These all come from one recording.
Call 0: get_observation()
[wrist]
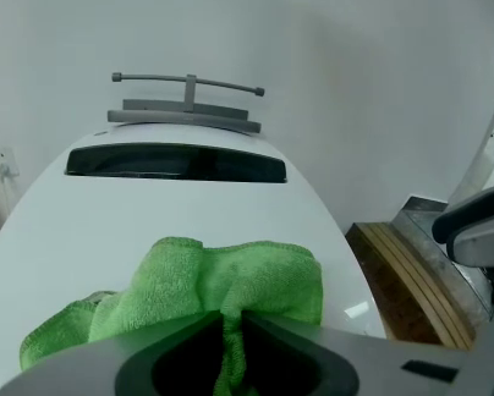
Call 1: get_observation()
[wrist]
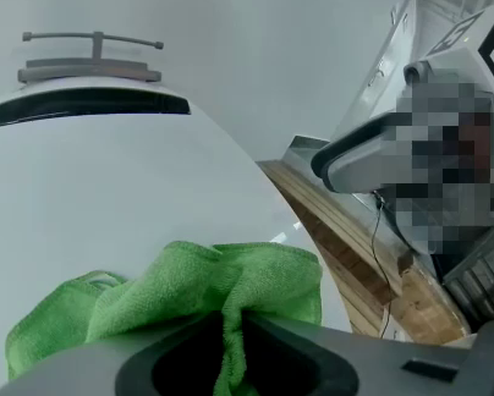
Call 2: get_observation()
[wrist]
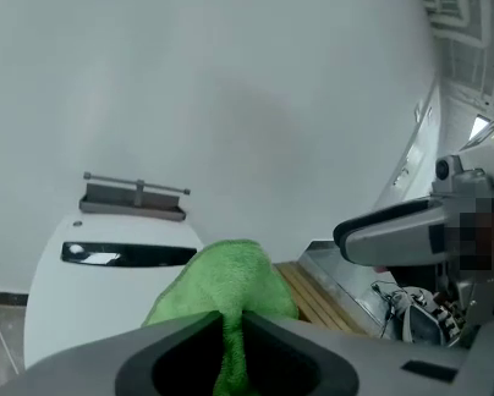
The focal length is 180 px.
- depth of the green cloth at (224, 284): 3.7in.
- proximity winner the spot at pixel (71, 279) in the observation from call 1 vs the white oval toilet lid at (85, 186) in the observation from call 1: The spot at pixel (71, 279) in the observation from call 1.
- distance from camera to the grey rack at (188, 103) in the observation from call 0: 12.6in.
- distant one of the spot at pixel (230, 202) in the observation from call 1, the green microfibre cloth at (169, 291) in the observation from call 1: The spot at pixel (230, 202) in the observation from call 1.
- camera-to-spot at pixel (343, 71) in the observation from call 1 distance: 43.7in.
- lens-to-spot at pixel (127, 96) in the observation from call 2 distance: 15.6in.
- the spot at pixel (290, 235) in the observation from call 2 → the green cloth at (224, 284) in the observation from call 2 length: 41.2in.
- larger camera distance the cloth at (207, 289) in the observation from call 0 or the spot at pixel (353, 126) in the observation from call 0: The spot at pixel (353, 126) in the observation from call 0.
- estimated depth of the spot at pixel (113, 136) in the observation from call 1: 7.4in.
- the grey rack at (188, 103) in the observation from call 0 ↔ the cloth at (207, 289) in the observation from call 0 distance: 13.0in.
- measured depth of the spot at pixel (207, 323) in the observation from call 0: 2.7in.
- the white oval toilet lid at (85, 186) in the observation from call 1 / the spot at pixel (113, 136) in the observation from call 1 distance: 3.5in.
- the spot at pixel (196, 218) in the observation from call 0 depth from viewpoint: 7.0in.
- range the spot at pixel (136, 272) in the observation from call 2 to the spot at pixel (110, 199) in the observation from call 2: 10.0in.
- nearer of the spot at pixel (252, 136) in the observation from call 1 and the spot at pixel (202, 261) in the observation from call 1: The spot at pixel (202, 261) in the observation from call 1.
